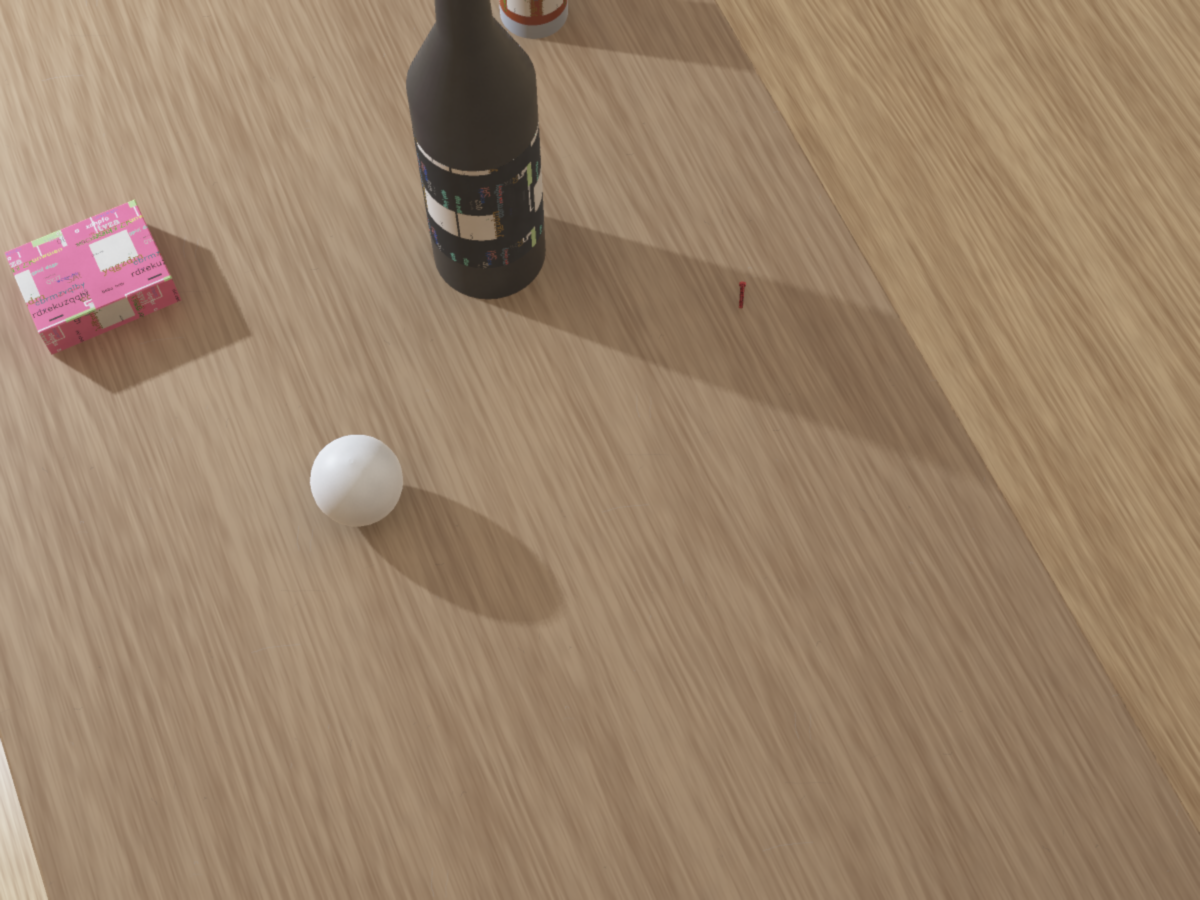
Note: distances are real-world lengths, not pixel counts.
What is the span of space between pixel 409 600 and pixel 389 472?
0.265ft

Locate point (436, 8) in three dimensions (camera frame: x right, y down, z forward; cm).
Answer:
(-8.9, -24.0, 95.8)

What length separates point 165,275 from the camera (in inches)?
45.36

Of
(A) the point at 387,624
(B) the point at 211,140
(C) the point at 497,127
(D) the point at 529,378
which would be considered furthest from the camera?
(B) the point at 211,140

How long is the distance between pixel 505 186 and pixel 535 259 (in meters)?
0.108

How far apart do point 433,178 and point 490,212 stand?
4.2cm

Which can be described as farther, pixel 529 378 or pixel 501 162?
pixel 529 378

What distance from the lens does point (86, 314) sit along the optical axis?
114.1cm

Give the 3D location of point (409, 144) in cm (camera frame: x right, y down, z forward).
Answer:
(-13.3, -21.3, 123.2)

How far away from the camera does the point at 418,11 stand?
4.205ft

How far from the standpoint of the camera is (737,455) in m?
1.129

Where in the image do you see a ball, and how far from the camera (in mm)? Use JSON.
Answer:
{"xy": [356, 480], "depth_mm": 1063}

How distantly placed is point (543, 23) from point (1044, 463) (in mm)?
916

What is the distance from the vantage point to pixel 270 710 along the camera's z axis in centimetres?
105.8

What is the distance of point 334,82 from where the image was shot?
1255mm

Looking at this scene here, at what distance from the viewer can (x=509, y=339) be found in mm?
1166

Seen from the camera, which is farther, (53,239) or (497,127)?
(53,239)

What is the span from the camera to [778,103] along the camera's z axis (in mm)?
2141
